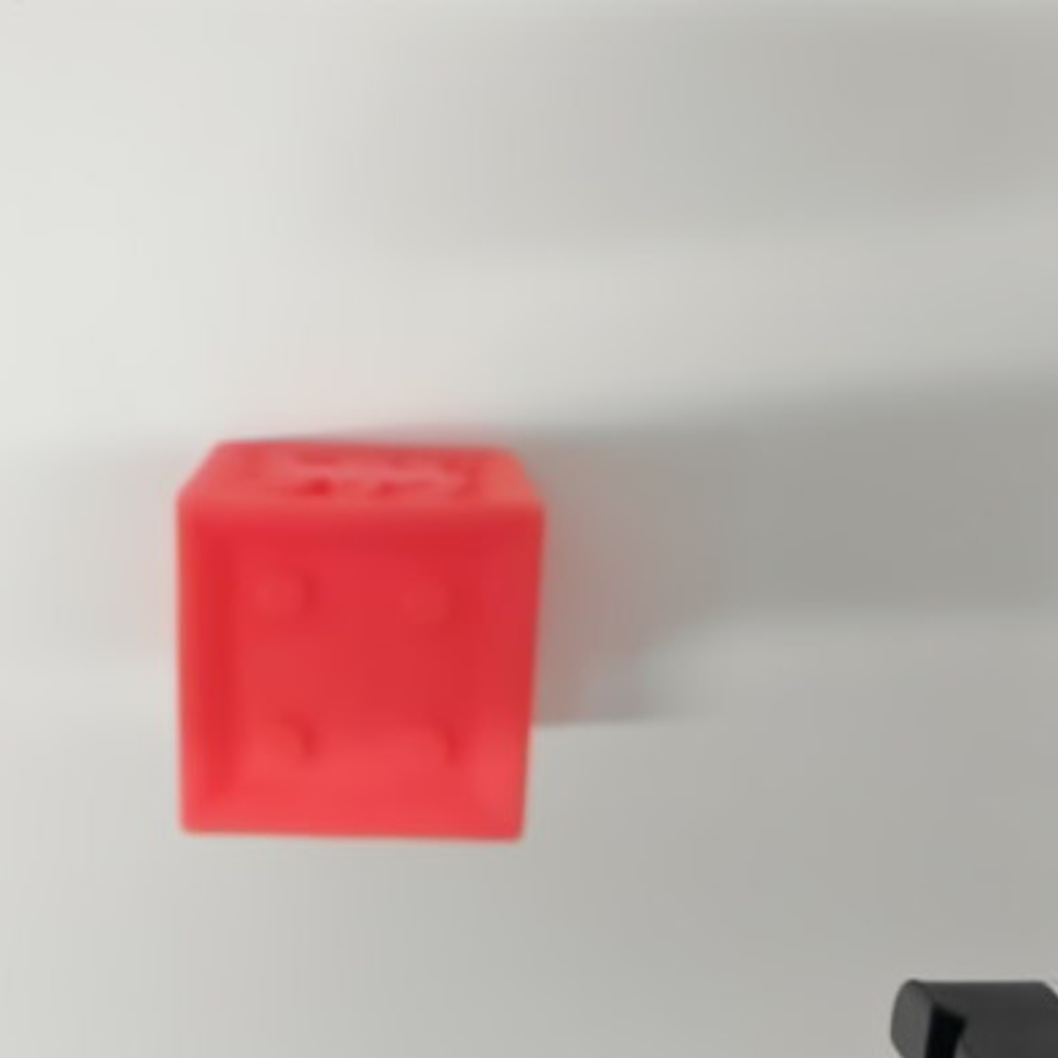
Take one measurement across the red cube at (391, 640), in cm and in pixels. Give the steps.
True size: about 5.3 cm
Edges: (180, 634), (533, 644)
Apparent size = sqrt((533 - 180)^2 + (644 - 634)^2) = 353 px
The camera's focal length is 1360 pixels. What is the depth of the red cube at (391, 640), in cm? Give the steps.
Depth = focal length * true size / apparent size = 1360 * 5.3 / 353 = 20.4 cm
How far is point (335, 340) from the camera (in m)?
0.239
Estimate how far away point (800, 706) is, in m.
0.258
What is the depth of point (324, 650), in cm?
20.4
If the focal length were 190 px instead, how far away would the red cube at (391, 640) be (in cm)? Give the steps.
Depth = focal length * true size / apparent size = 190 * 5.3 / 353 = 2.9 cm
